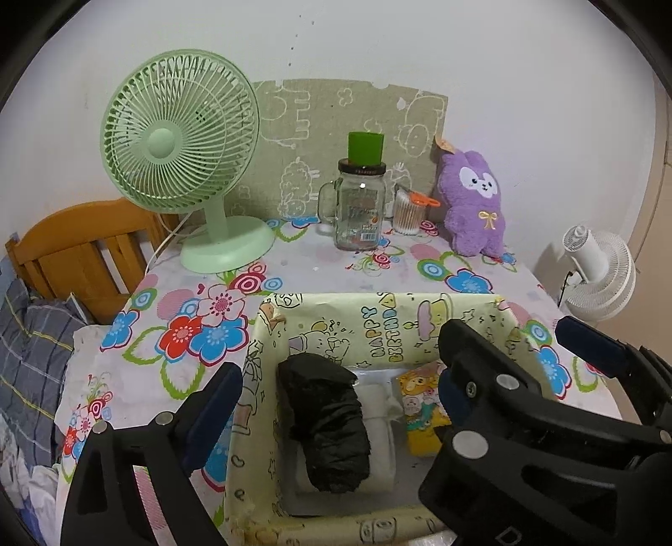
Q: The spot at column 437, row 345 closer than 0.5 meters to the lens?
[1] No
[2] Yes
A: [2]
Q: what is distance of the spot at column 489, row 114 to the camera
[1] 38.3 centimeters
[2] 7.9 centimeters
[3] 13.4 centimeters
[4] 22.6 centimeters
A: [1]
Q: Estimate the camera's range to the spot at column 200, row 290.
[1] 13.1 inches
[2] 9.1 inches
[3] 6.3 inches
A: [1]
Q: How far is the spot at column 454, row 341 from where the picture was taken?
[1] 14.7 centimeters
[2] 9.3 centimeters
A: [2]
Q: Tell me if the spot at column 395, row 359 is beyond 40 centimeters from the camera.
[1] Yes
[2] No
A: [2]
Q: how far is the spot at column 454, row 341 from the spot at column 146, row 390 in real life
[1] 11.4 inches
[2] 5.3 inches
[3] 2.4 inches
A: [1]
